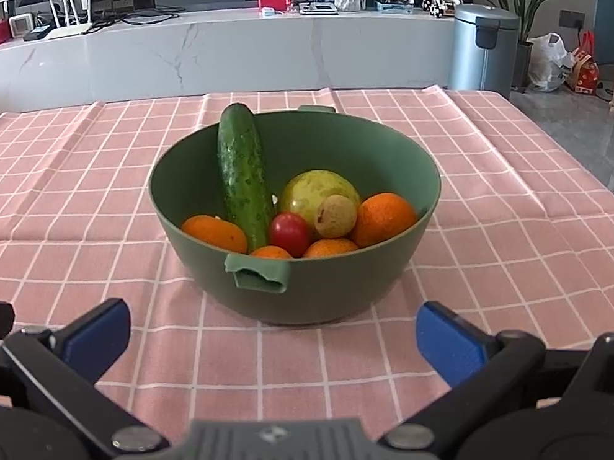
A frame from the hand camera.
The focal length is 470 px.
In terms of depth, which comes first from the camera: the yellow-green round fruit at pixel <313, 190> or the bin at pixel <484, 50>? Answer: the yellow-green round fruit
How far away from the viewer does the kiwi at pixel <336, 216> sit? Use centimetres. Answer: approx. 28.8 centimetres
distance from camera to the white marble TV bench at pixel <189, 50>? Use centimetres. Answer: approx. 170.1 centimetres
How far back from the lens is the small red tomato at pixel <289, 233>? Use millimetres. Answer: approx. 298 millimetres
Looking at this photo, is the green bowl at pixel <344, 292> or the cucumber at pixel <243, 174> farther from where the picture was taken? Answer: the cucumber
